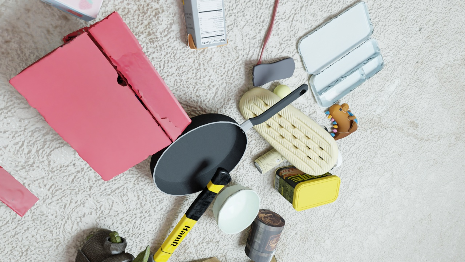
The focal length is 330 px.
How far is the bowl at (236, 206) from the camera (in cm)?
77.6
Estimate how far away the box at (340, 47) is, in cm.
79.2
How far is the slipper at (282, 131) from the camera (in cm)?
74.8
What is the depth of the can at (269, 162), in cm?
79.7
